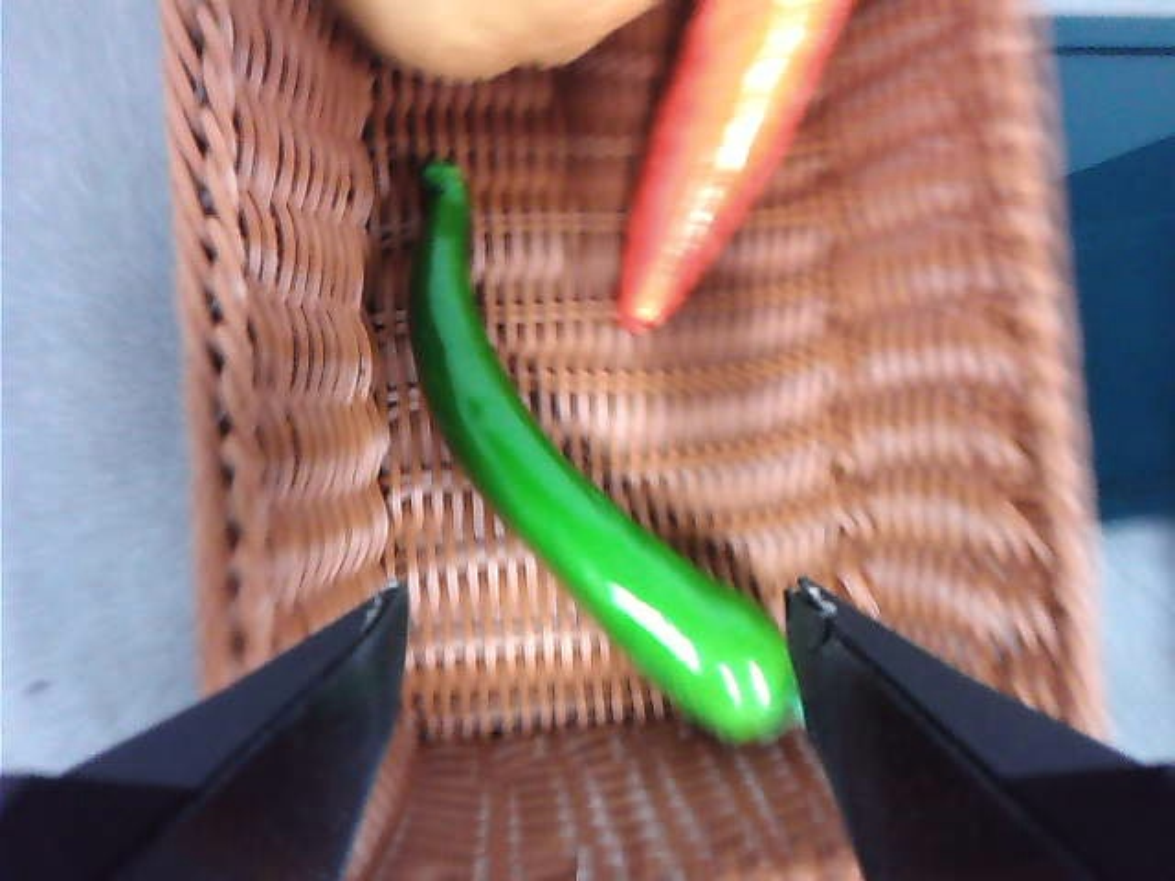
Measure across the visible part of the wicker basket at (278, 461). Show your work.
Physical size: about 18.8 cm
Opposite edges: (193, 455), (1081, 414)
Size in pixels = sqrt((1081 - 193)^2 + (455 - 414)^2) = 889 px
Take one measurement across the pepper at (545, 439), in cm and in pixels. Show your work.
Physical size: about 14.5 cm
Opposite edges: (417, 257), (758, 742)
Size in pixels = sqrt((758 - 417)^2 + (742 - 257)^2) = 593 px
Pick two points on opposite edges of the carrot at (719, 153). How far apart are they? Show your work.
Physical size: about 3.3 cm
Opposite edges: (654, 124), (770, 177)
Size in pixels = sqrt((770 - 654)^2 + (177 - 124)^2) = 128 px
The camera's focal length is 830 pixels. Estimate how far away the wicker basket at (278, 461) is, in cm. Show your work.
Distance from the camera = focal length * physical size / size in pixels = 830 * 18.8 / 889 = 17.6 cm
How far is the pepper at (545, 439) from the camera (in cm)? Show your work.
Distance from the camera = focal length * physical size / size in pixels = 830 * 14.5 / 593 = 20.3 cm
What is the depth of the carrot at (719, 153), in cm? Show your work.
Distance from the camera = focal length * physical size / size in pixels = 830 * 3.3 / 128 = 21.4 cm
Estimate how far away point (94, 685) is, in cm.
20.8
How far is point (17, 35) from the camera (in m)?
0.21
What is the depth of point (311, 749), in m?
0.09
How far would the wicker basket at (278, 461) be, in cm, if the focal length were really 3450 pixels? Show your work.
Distance from the camera = focal length * physical size / size in pixels = 3450 * 18.8 / 889 = 73.0 cm
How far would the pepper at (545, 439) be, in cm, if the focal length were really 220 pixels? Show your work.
Distance from the camera = focal length * physical size / size in pixels = 220 * 14.5 / 593 = 5.4 cm
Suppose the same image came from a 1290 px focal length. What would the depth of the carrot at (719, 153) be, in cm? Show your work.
Distance from the camera = focal length * physical size / size in pixels = 1290 * 3.3 / 128 = 33.3 cm
